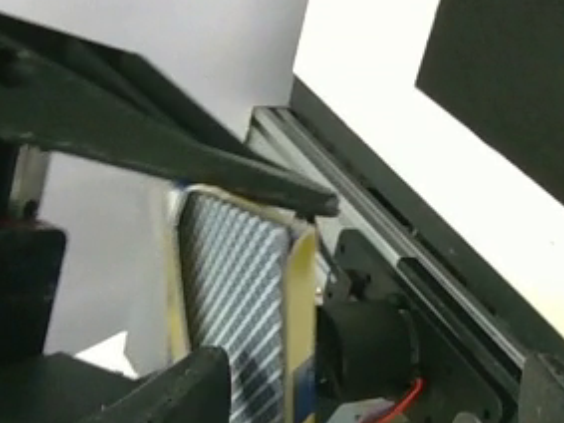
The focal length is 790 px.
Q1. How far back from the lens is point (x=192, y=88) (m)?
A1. 0.687 m from the camera.

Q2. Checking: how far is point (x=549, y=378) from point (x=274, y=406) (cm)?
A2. approx 5.6 cm

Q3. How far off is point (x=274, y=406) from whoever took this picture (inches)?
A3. Estimated at 6.0 in.

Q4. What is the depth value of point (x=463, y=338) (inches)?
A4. Somewhere near 17.6 in.

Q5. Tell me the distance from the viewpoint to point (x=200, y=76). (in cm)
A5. Its depth is about 68.4 cm.

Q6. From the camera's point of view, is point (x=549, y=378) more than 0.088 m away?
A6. yes

